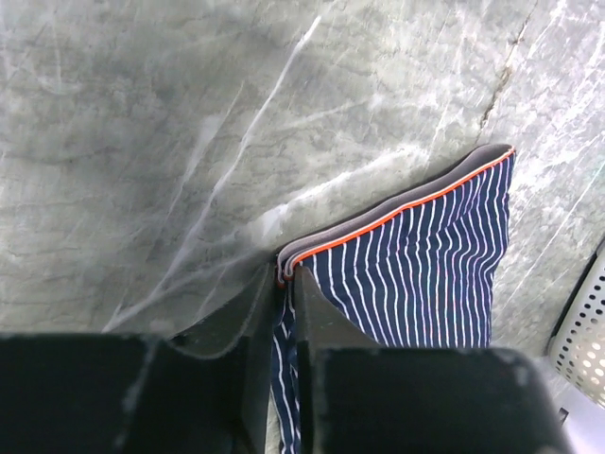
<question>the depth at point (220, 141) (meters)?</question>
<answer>Close to 0.123 m.</answer>
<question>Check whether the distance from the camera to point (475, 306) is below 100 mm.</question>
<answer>No</answer>
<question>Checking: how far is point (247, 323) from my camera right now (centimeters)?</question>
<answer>Depth: 8.7 cm.</answer>
